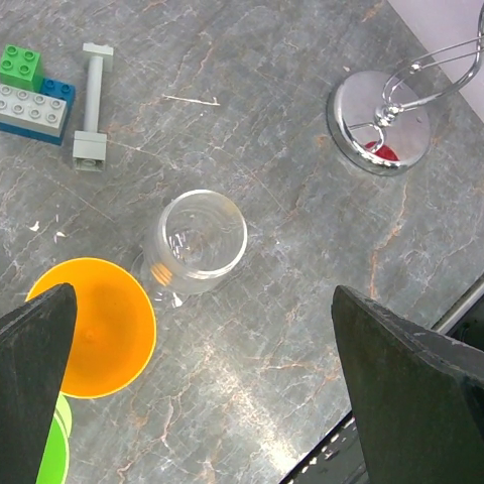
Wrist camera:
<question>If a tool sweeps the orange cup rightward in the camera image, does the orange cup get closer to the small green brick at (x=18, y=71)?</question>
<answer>no</answer>
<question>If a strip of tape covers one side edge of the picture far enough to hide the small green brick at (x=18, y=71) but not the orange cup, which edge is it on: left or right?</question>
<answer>left</answer>
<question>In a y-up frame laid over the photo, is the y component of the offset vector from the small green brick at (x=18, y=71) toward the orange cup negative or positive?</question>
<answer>negative</answer>
